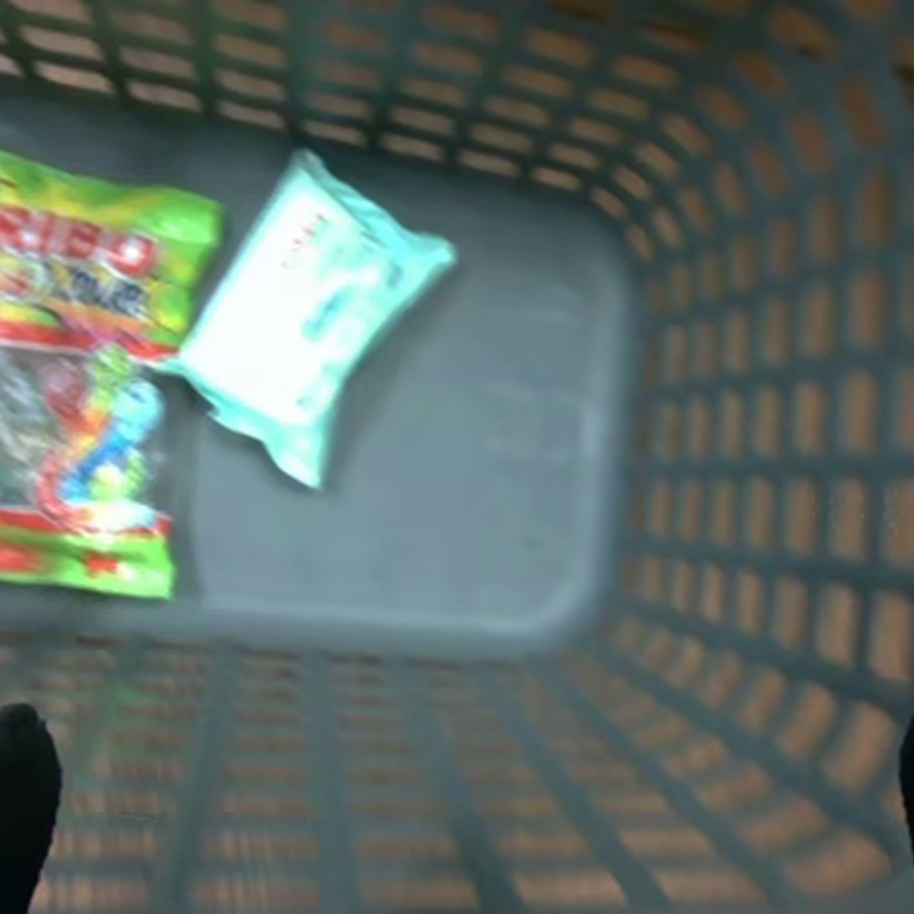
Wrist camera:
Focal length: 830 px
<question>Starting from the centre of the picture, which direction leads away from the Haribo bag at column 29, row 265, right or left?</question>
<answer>right</answer>
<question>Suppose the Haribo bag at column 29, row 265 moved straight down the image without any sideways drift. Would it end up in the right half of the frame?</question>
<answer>no</answer>
